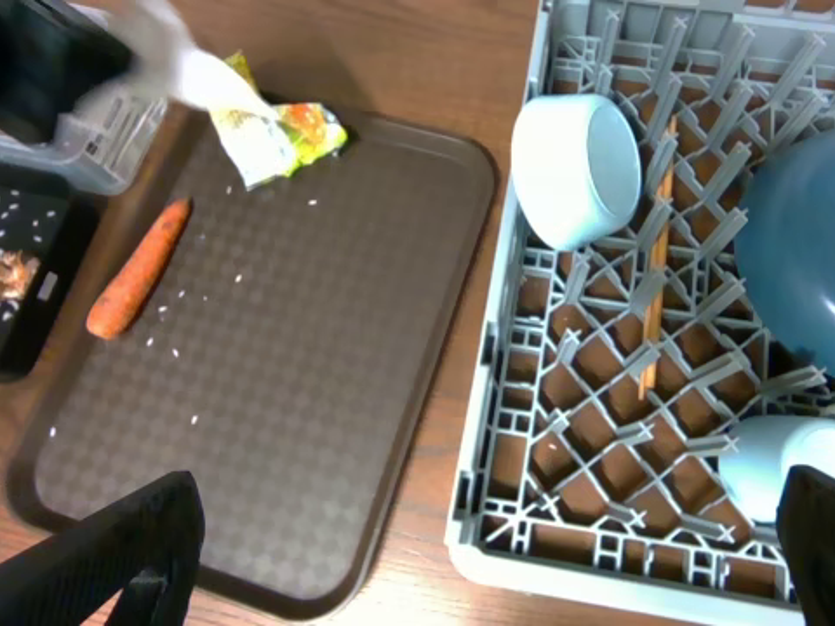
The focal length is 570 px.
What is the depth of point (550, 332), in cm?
45.5
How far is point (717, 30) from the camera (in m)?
0.504
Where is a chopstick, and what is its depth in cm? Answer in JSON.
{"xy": [658, 259], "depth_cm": 44.2}
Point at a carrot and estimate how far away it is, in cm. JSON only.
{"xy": [117, 306], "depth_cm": 45.8}
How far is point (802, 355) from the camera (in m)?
0.390
